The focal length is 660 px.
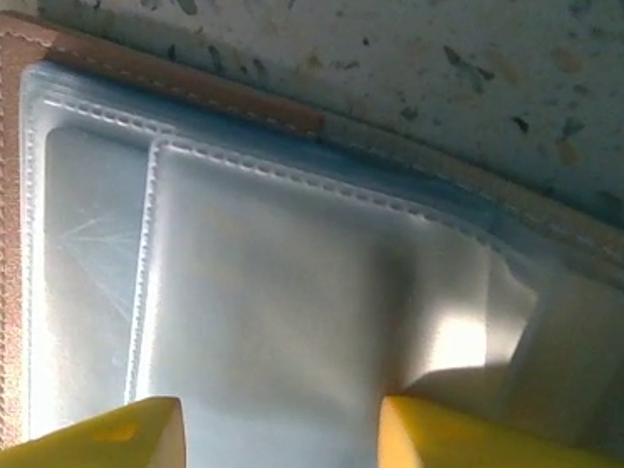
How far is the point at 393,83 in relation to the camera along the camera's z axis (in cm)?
8.3

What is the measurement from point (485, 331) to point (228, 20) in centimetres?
5.3

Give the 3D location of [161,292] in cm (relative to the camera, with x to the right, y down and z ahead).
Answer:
(-2.4, 0.9, 10.5)

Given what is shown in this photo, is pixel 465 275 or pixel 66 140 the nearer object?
pixel 465 275

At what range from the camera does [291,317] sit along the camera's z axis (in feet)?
0.310

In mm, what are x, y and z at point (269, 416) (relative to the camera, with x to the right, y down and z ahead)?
(-7, 28, 104)

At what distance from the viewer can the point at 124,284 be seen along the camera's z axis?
109 millimetres

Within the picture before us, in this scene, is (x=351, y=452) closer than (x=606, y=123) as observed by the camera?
No

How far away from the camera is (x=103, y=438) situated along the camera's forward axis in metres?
0.077

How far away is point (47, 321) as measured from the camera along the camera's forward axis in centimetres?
12.5

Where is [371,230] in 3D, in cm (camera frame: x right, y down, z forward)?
(0.7, -0.1, 8.4)

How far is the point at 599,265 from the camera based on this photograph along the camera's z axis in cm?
7.7

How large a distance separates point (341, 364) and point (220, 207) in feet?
0.092

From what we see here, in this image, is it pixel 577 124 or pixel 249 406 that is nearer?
pixel 577 124

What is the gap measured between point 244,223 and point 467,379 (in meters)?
0.036

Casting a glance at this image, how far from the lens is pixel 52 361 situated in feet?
0.425

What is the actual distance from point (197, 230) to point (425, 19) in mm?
44

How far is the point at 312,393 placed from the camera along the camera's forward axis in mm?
99

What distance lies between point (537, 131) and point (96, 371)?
0.088 metres

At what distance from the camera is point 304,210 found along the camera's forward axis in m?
0.087
